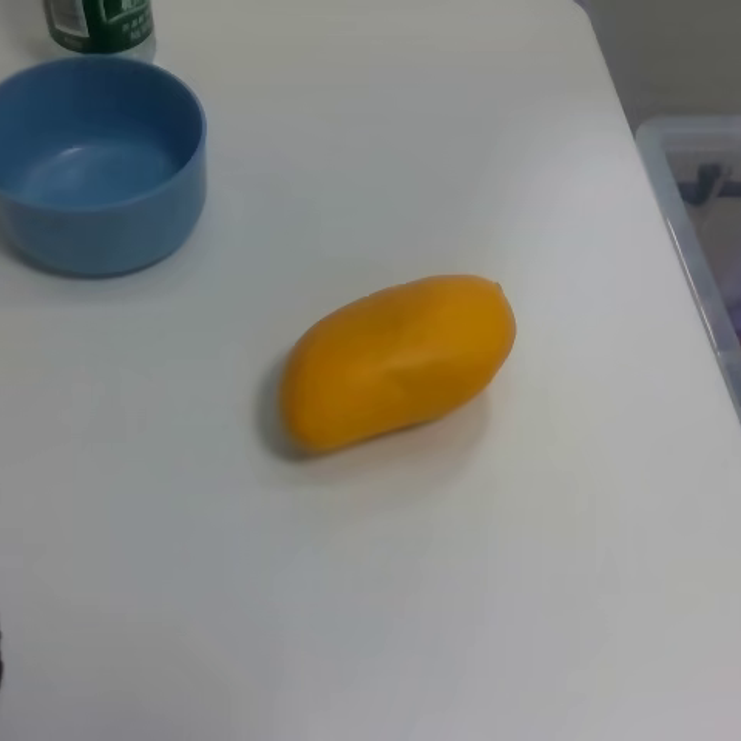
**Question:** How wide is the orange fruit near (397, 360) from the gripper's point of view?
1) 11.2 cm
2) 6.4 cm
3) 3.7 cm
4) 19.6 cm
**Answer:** 2

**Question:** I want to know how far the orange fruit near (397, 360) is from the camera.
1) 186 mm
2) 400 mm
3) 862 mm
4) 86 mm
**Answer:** 2

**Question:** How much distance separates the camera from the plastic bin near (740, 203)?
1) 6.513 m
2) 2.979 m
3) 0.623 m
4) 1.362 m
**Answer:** 3

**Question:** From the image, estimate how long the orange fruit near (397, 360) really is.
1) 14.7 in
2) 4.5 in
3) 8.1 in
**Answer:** 2

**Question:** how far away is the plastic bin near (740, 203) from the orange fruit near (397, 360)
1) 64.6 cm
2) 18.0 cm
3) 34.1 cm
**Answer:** 3

